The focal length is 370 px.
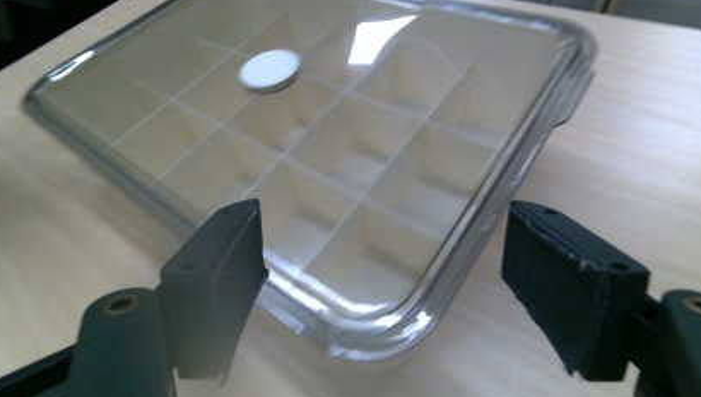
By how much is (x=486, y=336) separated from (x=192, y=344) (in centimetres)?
16.1

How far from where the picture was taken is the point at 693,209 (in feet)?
0.693

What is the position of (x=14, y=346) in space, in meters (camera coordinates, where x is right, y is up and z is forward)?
(-0.207, -0.091, 0.227)

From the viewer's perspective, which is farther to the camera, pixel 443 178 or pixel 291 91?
pixel 291 91

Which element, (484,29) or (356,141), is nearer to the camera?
(484,29)

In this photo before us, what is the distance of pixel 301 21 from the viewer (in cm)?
31.1

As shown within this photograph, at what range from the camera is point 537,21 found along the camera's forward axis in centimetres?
20.7

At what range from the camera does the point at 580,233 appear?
0.079m

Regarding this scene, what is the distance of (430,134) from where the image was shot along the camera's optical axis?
0.219 m

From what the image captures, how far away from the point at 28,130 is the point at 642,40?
564 mm

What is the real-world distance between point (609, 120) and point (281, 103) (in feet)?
0.763

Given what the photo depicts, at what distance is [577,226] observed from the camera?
0.082 meters

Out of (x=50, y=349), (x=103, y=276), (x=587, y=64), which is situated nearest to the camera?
(x=587, y=64)

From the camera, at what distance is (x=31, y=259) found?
0.266 m

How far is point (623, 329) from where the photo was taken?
68mm

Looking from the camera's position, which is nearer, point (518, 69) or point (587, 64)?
point (587, 64)

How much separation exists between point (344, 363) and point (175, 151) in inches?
7.78

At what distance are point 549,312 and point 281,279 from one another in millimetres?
83

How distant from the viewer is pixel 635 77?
278 mm

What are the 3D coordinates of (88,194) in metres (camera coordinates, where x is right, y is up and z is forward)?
(-0.211, 0.003, 0.296)

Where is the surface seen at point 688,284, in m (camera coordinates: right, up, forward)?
(0.172, -0.044, 0.189)

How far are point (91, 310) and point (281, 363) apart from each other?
0.491 ft

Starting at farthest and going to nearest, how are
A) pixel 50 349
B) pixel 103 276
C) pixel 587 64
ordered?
pixel 103 276 > pixel 50 349 > pixel 587 64
